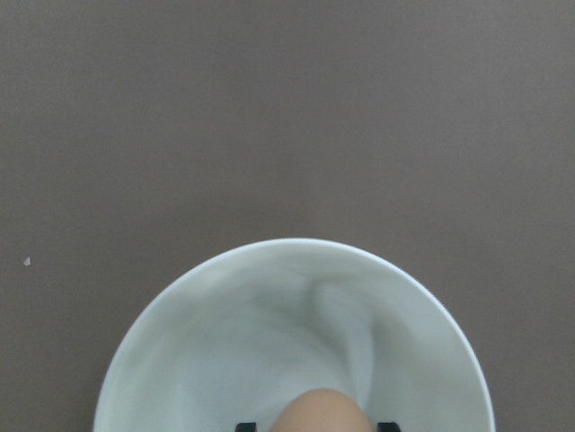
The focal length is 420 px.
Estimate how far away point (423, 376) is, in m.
0.15
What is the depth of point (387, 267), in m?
0.13
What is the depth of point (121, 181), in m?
0.18
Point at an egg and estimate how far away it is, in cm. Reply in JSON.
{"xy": [322, 409], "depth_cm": 15.8}
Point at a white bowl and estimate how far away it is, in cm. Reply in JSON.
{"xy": [274, 319], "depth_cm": 17.1}
